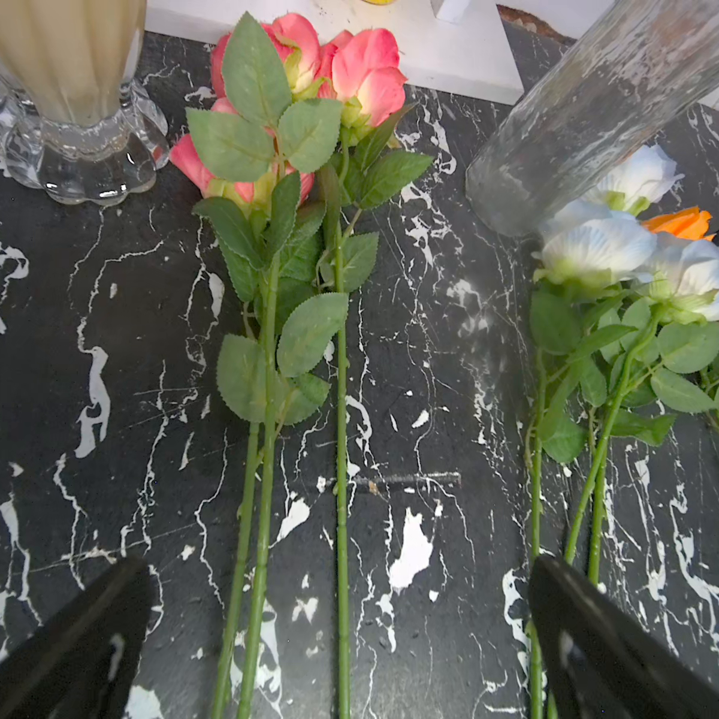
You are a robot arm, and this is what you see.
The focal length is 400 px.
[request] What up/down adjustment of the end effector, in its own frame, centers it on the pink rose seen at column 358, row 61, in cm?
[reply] Up: 12.8 cm.
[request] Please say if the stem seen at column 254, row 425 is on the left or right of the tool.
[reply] Left.
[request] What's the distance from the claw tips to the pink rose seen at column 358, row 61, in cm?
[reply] About 28.4 cm.
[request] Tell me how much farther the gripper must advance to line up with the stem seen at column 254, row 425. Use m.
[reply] About 0.109 m.
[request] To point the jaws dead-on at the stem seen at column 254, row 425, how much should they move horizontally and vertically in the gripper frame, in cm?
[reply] Left: 4.7 cm / down: 3.9 cm.
